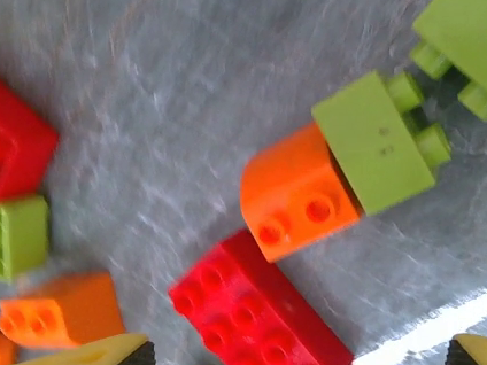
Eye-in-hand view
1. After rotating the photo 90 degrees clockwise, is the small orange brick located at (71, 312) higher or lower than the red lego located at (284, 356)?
higher
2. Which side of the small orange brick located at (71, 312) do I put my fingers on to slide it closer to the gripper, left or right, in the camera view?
left
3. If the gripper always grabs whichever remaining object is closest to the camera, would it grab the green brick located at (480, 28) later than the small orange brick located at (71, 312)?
no
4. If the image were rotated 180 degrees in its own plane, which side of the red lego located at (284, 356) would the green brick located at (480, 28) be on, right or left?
left
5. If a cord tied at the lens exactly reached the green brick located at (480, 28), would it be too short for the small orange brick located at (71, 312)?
yes
